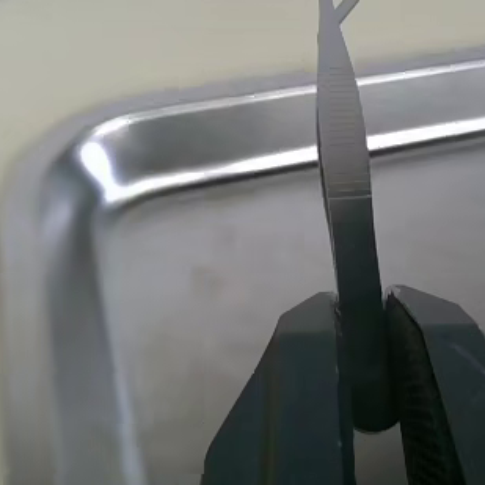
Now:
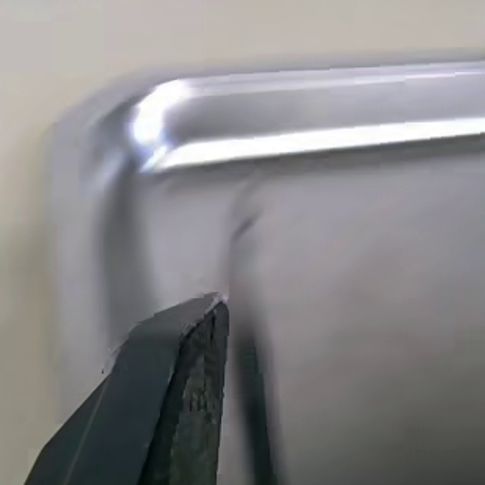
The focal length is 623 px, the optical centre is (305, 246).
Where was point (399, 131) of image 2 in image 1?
[375, 138]
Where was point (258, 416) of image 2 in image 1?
hidden
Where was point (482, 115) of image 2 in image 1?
[463, 114]
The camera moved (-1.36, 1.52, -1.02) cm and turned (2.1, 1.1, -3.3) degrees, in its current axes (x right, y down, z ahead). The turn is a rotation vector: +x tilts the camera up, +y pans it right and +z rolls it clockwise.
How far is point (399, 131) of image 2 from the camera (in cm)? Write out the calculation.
In image 1: (375, 138)
Lens distortion: small
With the camera's turn undone = (375, 138) rotated by (-2.1, -1.1, 3.3) degrees = (368, 165)
Disparity in y = 165 - 131 = 34 px
Pixels from centre = 165 - 246 = -81 px
Depth = (focal length * move down - pixels from centre * move ahead) / disparity = (623 * 1.52 - (-81) * (-1.02)) / 34 = (946.96 - 82.62) / 34 = 864.34 / 34 = 25.4 cm
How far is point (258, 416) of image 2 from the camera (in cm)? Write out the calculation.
In image 1: hidden, so can't triangulate
Depth by eye ≈ 16.6 cm
